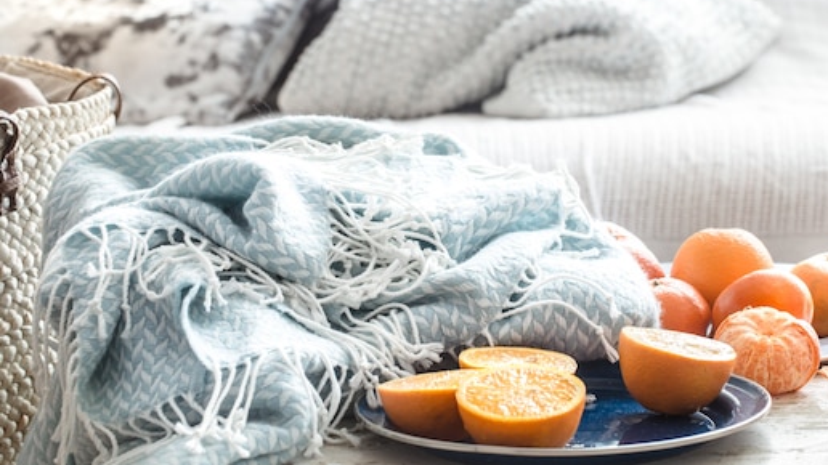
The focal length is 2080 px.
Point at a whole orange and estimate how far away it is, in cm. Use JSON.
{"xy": [764, 294], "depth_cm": 140.1}
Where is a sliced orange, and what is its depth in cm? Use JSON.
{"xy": [522, 406], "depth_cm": 120.0}
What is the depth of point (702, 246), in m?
1.485
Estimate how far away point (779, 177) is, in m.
2.101
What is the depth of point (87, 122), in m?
1.667
